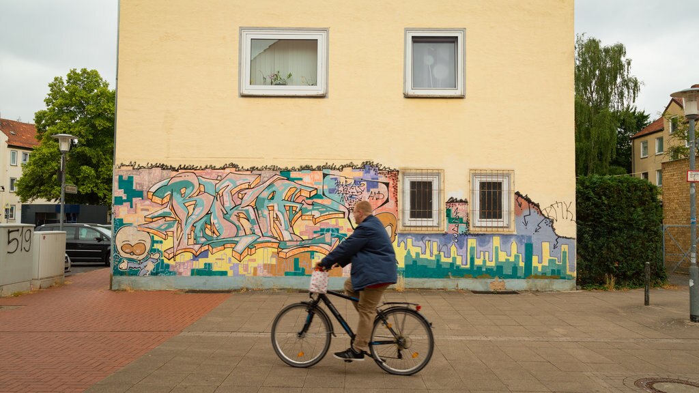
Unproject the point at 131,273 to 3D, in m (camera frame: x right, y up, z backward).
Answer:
(-4.70, -1.67, -11.24)

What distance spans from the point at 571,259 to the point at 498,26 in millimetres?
5381

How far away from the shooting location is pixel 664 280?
1233 centimetres

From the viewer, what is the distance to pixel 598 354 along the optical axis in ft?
21.4

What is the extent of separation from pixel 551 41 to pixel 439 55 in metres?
2.47

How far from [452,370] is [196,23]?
934 centimetres

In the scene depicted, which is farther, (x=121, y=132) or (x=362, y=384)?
(x=121, y=132)

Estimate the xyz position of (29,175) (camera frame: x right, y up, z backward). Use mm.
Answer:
(-23983, 1561, -39094)

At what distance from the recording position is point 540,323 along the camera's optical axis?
27.5 ft

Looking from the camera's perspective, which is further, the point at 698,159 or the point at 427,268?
the point at 698,159

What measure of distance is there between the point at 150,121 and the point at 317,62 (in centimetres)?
390

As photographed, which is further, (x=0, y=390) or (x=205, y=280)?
(x=205, y=280)

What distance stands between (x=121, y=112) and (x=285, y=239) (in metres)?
4.55

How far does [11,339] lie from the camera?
23.5 feet

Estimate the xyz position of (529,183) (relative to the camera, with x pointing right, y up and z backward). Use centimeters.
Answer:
(395, 29, -1144)

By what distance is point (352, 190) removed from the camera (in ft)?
37.1

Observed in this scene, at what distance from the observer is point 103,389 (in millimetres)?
5027

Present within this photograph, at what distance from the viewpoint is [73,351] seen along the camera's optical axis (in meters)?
6.53

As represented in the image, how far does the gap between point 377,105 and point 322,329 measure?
6.87m

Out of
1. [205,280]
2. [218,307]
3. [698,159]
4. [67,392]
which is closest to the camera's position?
[67,392]

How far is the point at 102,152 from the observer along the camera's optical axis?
3878 cm

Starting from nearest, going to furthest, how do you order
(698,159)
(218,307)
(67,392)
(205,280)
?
1. (67,392)
2. (218,307)
3. (205,280)
4. (698,159)

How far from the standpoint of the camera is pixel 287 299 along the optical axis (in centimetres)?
1022
